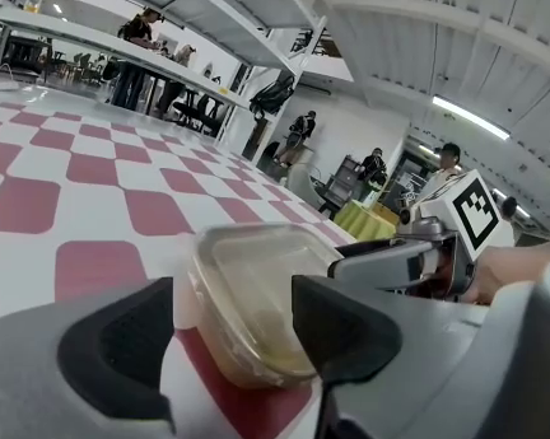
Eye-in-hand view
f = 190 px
<question>Please tell me whether point x=355, y=23 or point x=195, y=326 is farther from the camera.</question>
<answer>point x=355, y=23</answer>
<question>Please determine whether point x=172, y=113 is closer to the camera than point x=355, y=223.</question>
<answer>No</answer>
<question>Give the depth of point x=173, y=194 relative to the camera. I need it in m.</question>
<answer>The camera is 0.24 meters from point x=173, y=194.</answer>
